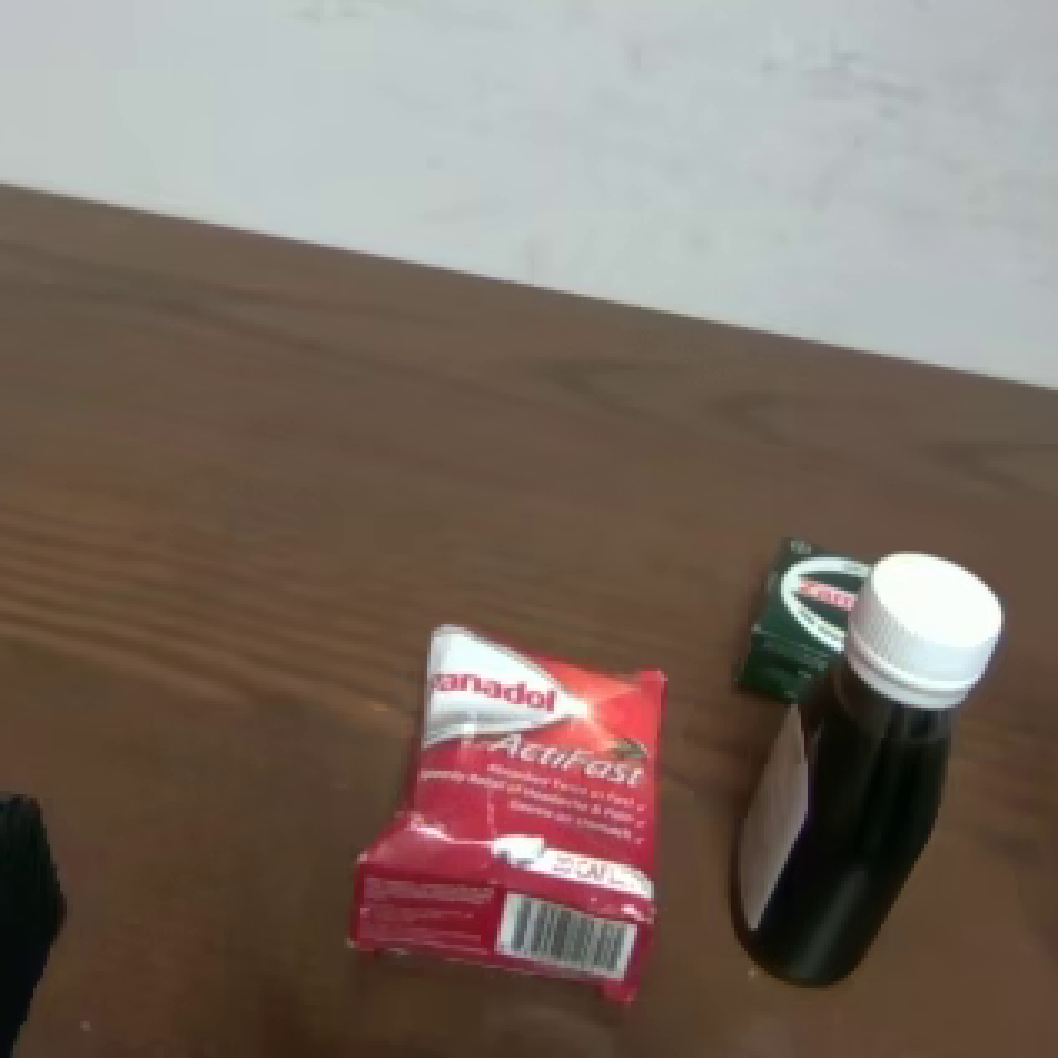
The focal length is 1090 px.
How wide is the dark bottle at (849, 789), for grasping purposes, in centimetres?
4 centimetres
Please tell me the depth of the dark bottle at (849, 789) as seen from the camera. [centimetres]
24 centimetres
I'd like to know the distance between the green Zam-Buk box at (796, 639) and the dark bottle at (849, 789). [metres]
0.11 metres
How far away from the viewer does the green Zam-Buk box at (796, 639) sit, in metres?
0.35 metres
